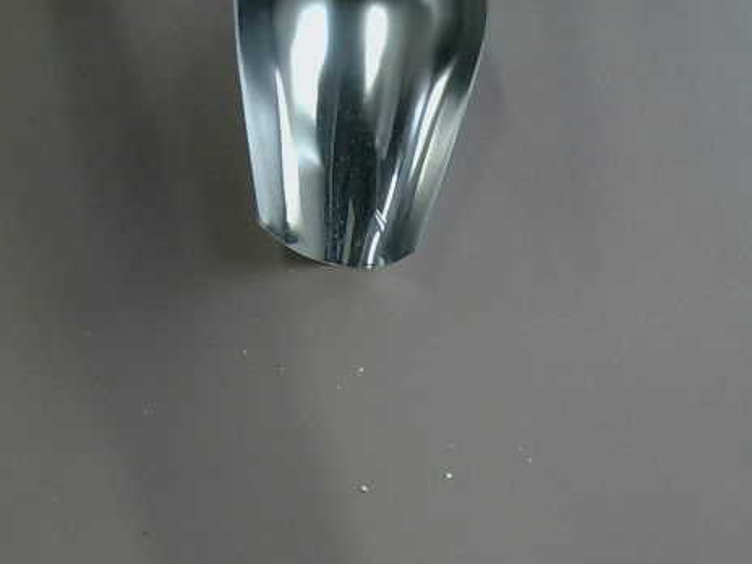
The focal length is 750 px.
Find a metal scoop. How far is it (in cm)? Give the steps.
Pixel: (357, 75)
Endpoints: (247, 127), (457, 127)
Size in the image = 457 - 247 = 210 px
Physical size ≈ 8.5 cm
Distance from the camera = focal length · physical size / size in the image = 750 · 8.5 / 210 = 30.4 cm
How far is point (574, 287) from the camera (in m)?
0.334
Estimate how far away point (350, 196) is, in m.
0.314
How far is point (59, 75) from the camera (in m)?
0.327
